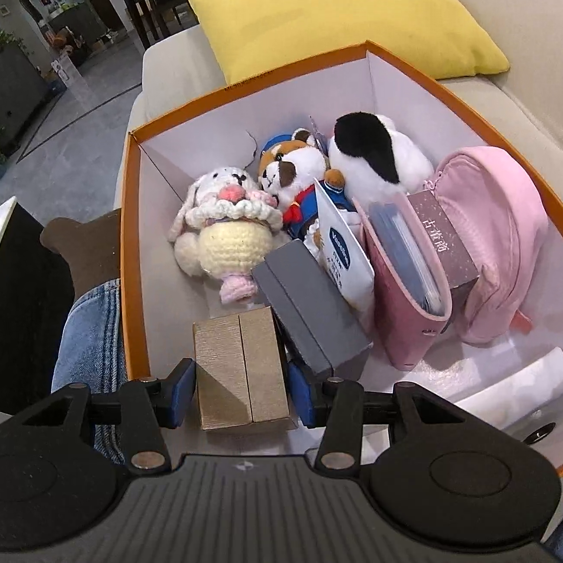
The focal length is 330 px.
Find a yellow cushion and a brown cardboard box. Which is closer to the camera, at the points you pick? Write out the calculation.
Yellow cushion: at (253, 36), depth ≈ 36.8 cm
Brown cardboard box: at (241, 388), depth ≈ 13.5 cm
Depths: 13.5 < 36.8
Answer: brown cardboard box
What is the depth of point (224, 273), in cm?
24.5
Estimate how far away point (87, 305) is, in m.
0.28
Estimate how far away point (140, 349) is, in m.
0.16
